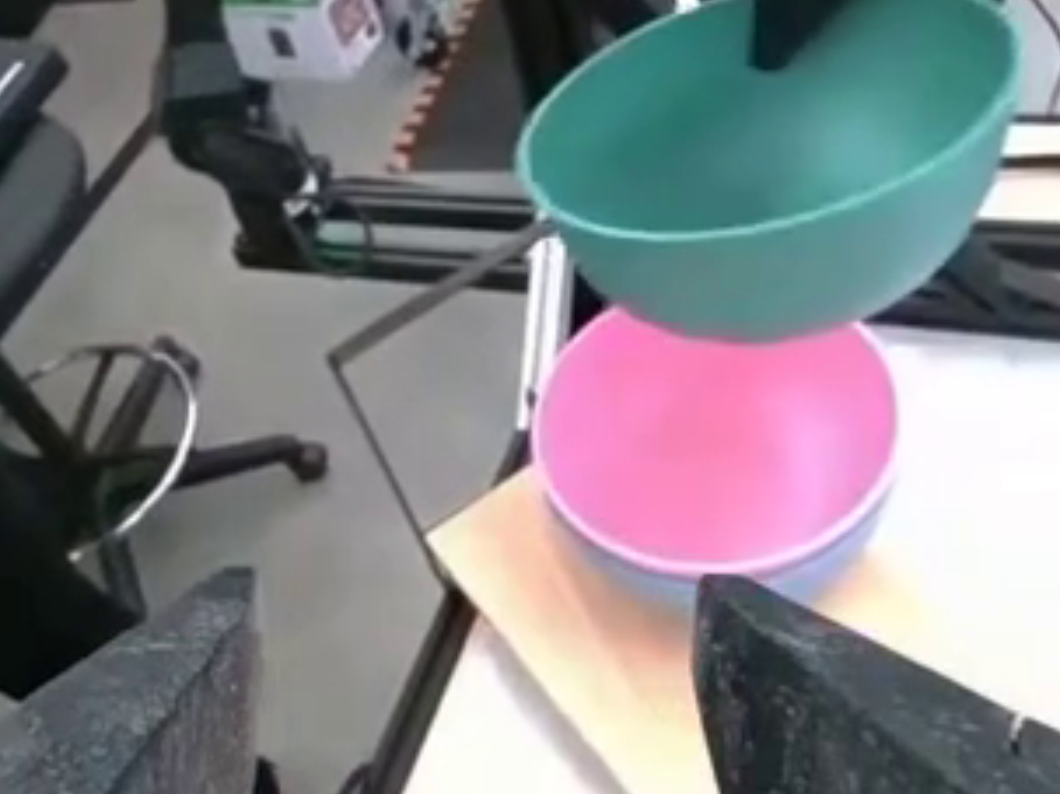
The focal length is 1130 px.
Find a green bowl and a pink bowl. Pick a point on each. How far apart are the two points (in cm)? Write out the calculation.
Green bowl: pixel (757, 194), depth ≈ 41.1 cm
Pink bowl: pixel (708, 438), depth ≈ 52.1 cm
Difference in the image plane ≈ 9.2 cm
Depth difference = 52.1 − 41.1 = 11.0 cm
Distance = √(difference in the image plane² + depth difference²) = √(9.2² + 11.0²) = 14.3 cm
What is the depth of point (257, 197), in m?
0.793
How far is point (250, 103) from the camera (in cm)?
74.8
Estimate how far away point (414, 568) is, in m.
1.715
